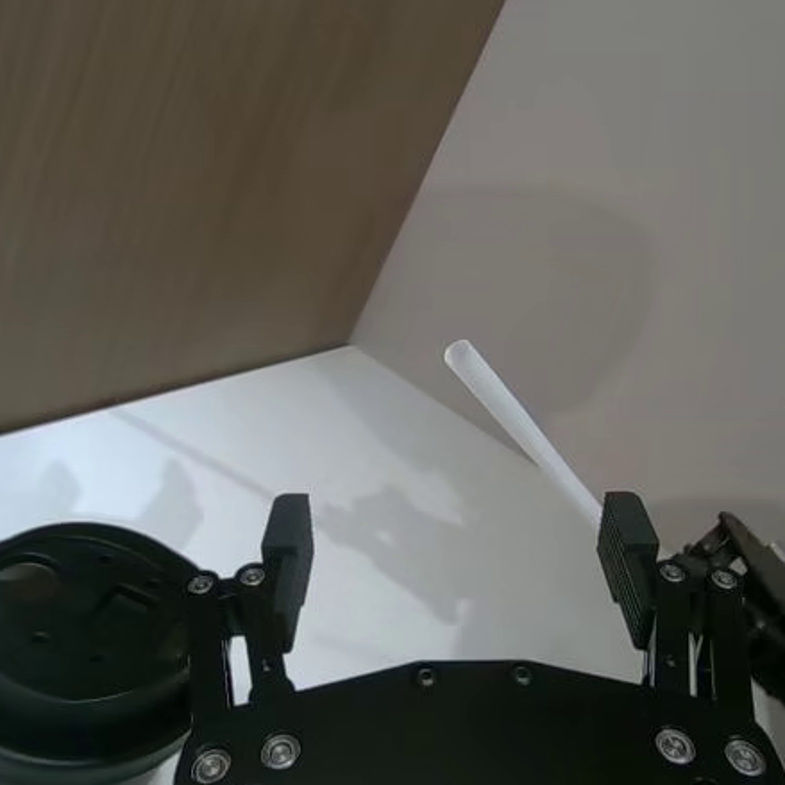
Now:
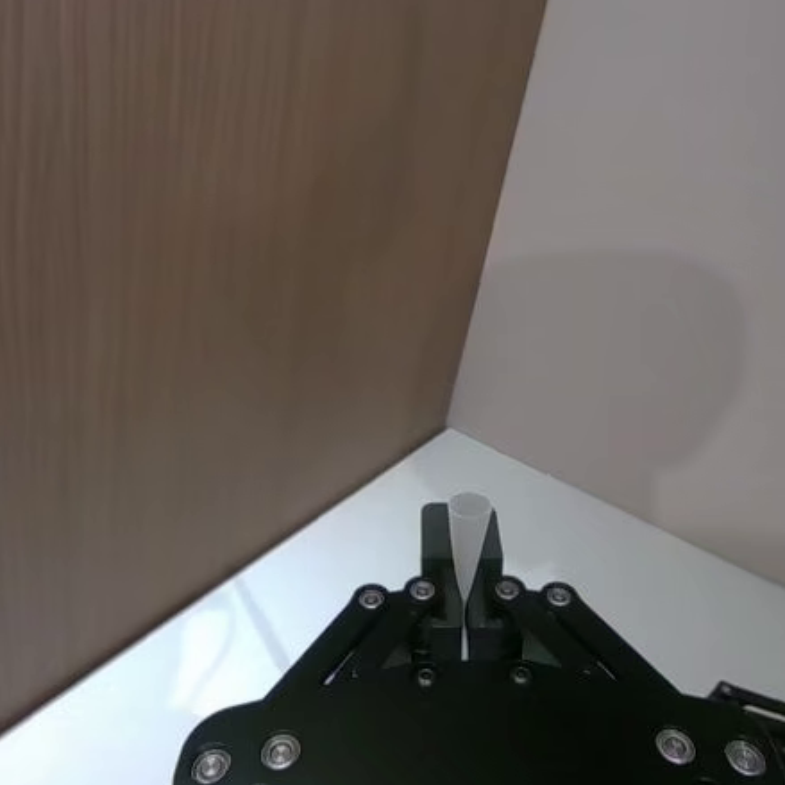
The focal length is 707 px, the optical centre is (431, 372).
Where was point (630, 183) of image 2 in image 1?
[579, 127]
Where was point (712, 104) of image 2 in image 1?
[668, 67]
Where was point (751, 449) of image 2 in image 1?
[640, 402]
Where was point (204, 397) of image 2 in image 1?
[142, 176]
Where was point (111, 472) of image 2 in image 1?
[28, 209]
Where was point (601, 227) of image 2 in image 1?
[543, 166]
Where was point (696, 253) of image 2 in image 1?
[626, 205]
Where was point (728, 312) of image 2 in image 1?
[644, 266]
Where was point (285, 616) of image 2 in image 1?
[168, 451]
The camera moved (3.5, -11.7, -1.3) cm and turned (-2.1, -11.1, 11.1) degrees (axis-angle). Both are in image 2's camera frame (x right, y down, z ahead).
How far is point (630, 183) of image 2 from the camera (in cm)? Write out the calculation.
In image 1: (579, 127)
Lens distortion: small
Without the rotation = (579, 127) rotated by (2.1, 11.1, -11.1) degrees = (675, 43)
Disparity in y = 43 - 183 = -140 px
Pixels from centre = 43 - 372 = -329 px
Depth = (focal length * move down - pixels from centre * move ahead) / disparity = (707 * (-11.7) - (-329) * (-1.3)) / (-140) = (-8271.9 - 427.7) / (-140) = -8699.6 / (-140) = 62.1 cm
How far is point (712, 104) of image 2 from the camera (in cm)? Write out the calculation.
In image 1: (668, 67)
Lens distortion: small
Without the rotation = (668, 67) rotated by (2.1, 11.1, -11.1) degrees = (763, -49)
Disparity in y = -49 - 104 = -153 px
Pixels from centre = -49 - 372 = -421 px
Depth = (focal length * move down - pixels from centre * move ahead) / disparity = (707 * (-11.7) - (-421) * (-1.3)) / (-153) = (-8271.9 - 547.3) / (-153) = -8819.2 / (-153) = 57.6 cm
